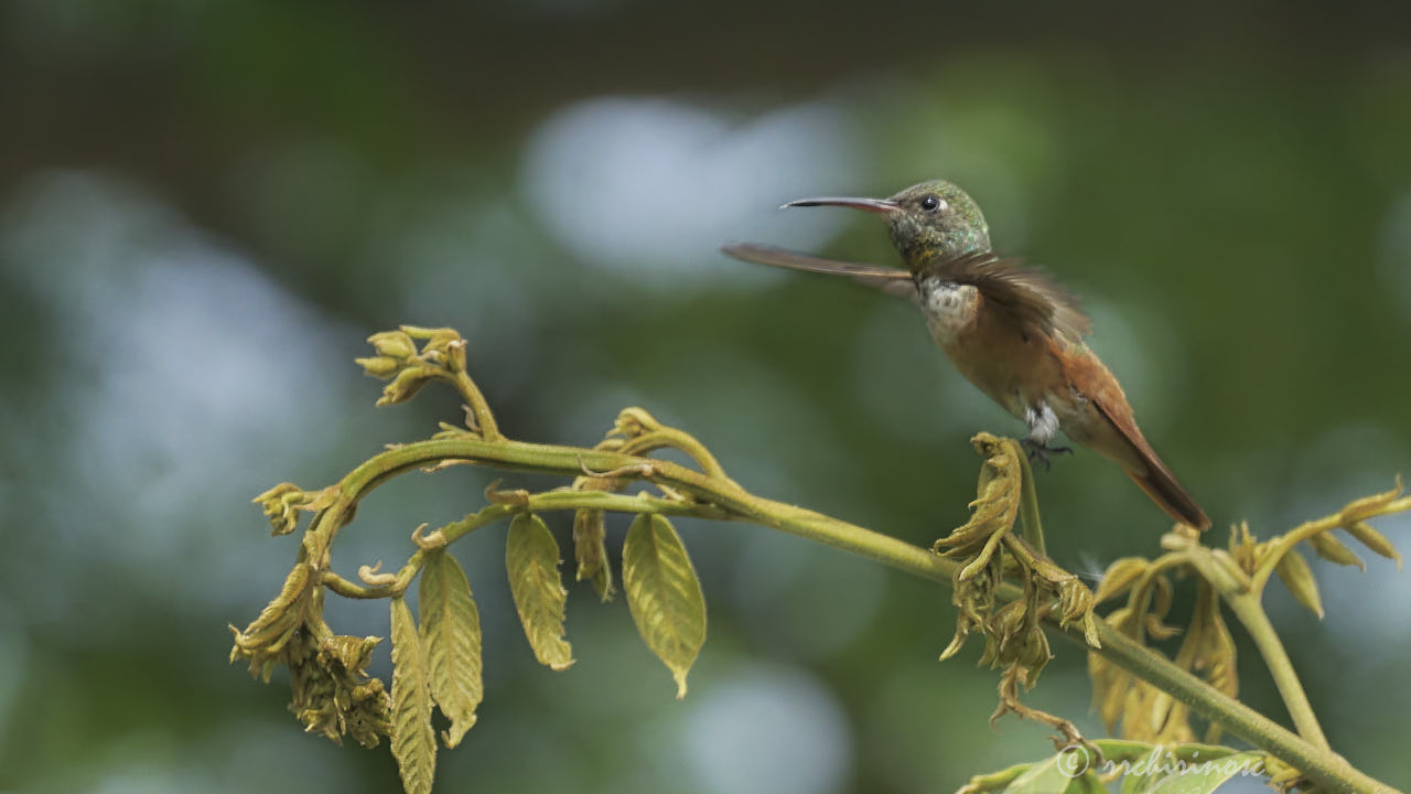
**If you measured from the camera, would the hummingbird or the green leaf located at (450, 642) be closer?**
green leaf

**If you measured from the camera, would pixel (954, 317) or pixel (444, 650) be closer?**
pixel (444, 650)

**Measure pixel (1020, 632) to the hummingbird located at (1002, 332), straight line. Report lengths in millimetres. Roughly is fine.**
88

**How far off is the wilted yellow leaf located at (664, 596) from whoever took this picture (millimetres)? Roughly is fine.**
299

